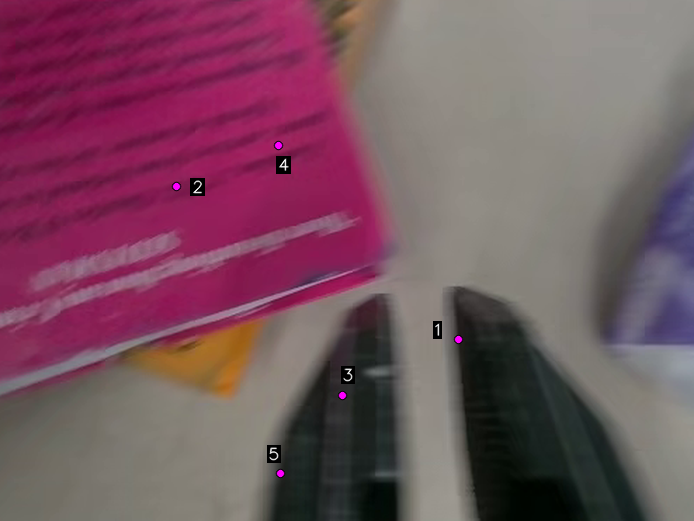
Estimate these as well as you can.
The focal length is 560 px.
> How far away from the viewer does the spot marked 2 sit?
Around 13.2 cm
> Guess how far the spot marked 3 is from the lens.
Around 7.1 cm
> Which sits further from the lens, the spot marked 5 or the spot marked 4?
The spot marked 4
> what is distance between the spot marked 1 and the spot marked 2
Around 7.9 cm
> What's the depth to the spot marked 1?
Around 8.7 cm
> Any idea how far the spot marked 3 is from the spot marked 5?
Around 1.2 cm
